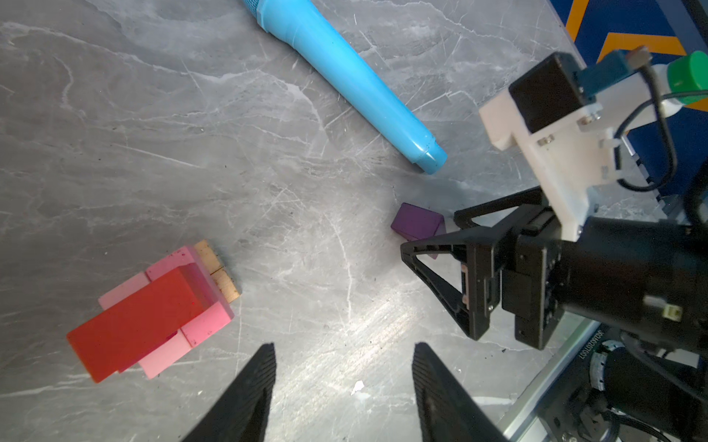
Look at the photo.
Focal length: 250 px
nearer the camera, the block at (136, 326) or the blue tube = The block.
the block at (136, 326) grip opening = 31 mm.
